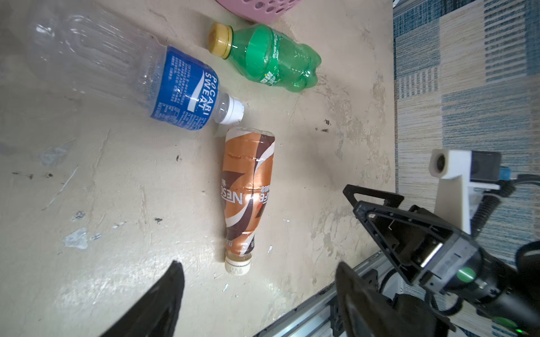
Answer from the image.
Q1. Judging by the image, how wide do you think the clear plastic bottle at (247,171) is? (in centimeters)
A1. 4.8

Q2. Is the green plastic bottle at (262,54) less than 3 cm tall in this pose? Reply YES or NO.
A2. NO.

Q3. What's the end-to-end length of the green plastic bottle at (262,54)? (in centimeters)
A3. 15.6

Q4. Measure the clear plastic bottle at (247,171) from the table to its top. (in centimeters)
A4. 6.4

